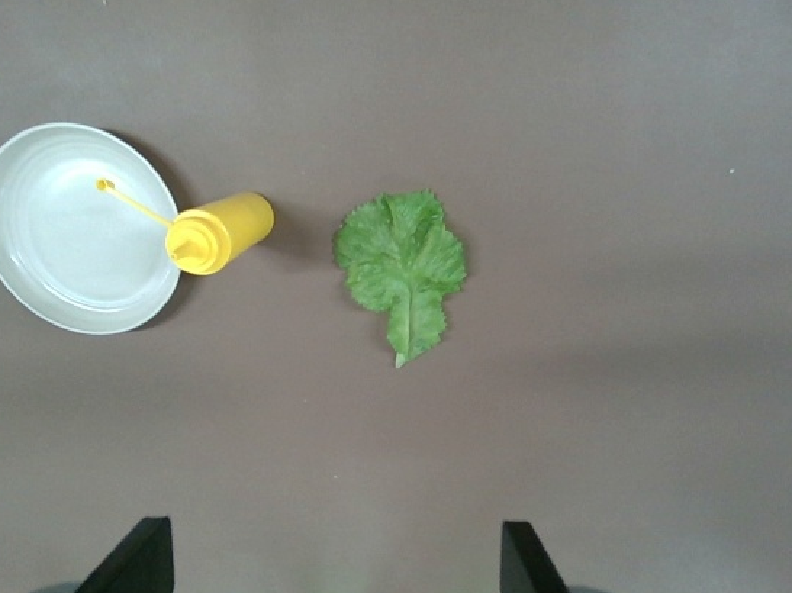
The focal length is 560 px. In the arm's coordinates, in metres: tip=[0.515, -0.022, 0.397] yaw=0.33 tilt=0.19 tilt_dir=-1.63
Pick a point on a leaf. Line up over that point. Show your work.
Leaf: pixel (396, 248)
Spot straight below the gripper: (392, 278)
Offset right in the picture ≈ 0.004 m
Offset up in the picture ≈ 0.028 m
Picture right, in the arm's axes = (cos(yaw), sin(yaw)) = (cos(0.33), sin(0.33)) = (0.946, 0.324)
Picture up, in the arm's axes = (-sin(yaw), cos(yaw)) = (-0.324, 0.946)
Move = offset right × picture right + offset up × picture up = 0.004 × (0.946, 0.324) + 0.028 × (-0.324, 0.946) = (-0.005, 0.028) m
Target = tip + move = (0.515, -0.022) + (-0.005, 0.028) = (0.510, 0.006) m
Length of the move = √((-0.005)² + 0.028²) = 0.028 m
Lined up to begin with (within 0.02 m)? 0.028 ≥ 0.02, so no
